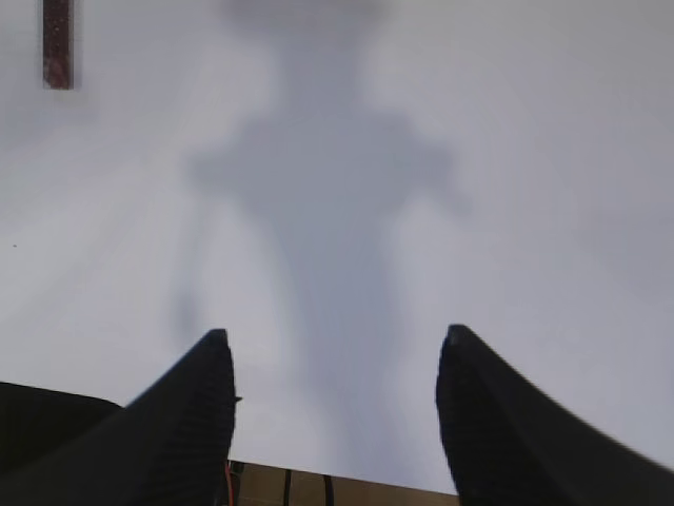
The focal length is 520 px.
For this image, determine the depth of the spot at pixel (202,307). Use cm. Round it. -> Somewhere near 33cm.
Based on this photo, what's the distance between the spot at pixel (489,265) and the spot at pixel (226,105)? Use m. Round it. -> Close to 0.20m.
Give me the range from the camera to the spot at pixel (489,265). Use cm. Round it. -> About 35cm from the camera.
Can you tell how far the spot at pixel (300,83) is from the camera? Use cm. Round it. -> It's 33cm away.
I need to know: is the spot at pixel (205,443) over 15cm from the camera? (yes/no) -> No
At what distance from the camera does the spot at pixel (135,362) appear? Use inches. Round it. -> Roughly 13in from the viewpoint.
